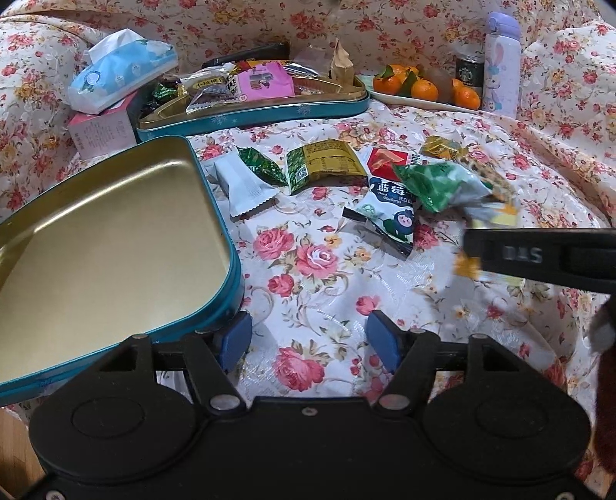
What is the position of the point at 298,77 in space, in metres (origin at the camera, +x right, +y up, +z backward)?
(-0.017, 0.225, -0.324)

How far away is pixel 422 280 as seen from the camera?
17.9cm

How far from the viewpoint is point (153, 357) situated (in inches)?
2.97

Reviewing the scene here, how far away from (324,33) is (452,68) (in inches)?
9.47

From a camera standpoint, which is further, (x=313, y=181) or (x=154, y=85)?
(x=154, y=85)

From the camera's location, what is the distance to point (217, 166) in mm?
230

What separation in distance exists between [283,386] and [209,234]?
122 mm

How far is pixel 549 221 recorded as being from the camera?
0.22 m

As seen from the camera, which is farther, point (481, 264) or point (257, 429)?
point (481, 264)

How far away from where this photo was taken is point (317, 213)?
0.716ft

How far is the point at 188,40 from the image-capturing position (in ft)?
1.16

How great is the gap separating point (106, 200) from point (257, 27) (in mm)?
349

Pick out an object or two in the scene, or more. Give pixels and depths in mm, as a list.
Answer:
- full tin (246, 115): 298 mm
- floral cloth (308, 269): 186 mm
- empty tin (116, 239): 203 mm

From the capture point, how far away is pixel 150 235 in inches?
8.04

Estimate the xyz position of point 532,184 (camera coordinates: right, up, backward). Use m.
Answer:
(0.249, 0.075, -0.247)

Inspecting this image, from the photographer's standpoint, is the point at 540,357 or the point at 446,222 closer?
the point at 540,357

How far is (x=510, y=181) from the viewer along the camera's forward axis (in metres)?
0.25

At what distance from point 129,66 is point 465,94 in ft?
1.56
